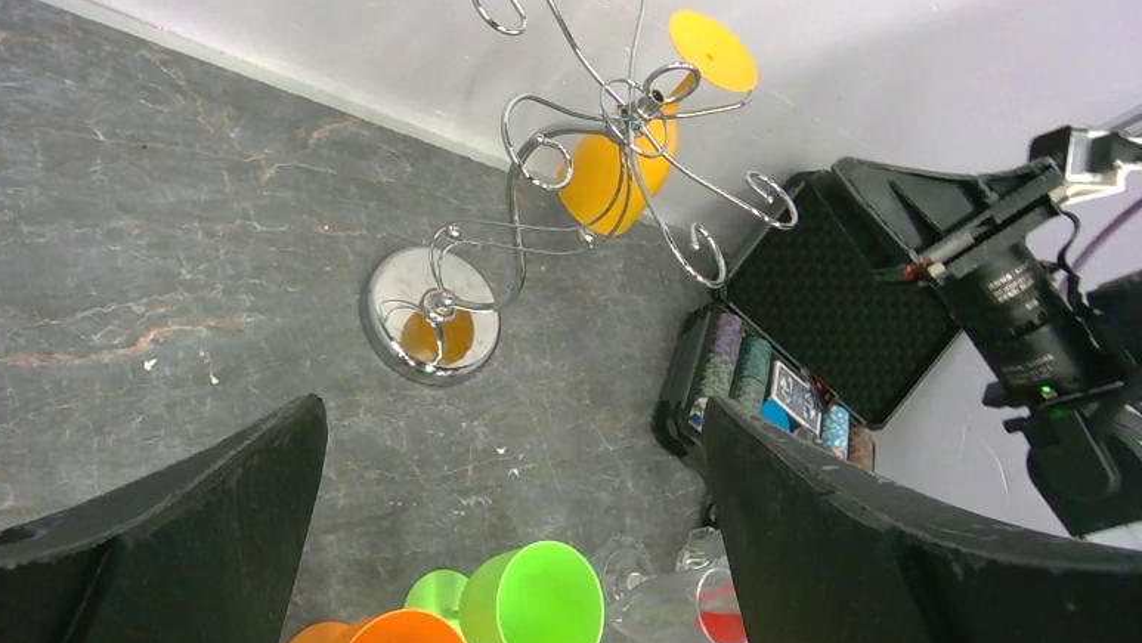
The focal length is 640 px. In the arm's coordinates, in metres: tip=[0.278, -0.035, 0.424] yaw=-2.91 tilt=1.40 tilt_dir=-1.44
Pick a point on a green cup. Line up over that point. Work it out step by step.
Green cup: pixel (526, 608)
Going straight down, the gripper lands at: (237, 587)
Gap right in the picture ≈ 0.170 m
Gap up in the picture ≈ -0.016 m
Picture right, in the arm's axes = (cos(yaw), sin(yaw)) = (cos(-2.91), sin(-2.91)) = (-0.973, -0.230)
Picture up, in the arm's axes = (-sin(yaw), cos(yaw)) = (0.230, -0.973)
Move = gap right × picture right + gap up × picture up = 0.170 × (-0.973, -0.230) + (-0.016) × (0.230, -0.973) = (-0.169, -0.024) m
New position = tip + move = (0.278, -0.035) + (-0.169, -0.024) = (0.109, -0.059) m
Length of the move = √((-0.169)² + (-0.024)²) = 0.171 m
Lined up to begin with (within 0.02 m)? 0.171 ≥ 0.02, so no
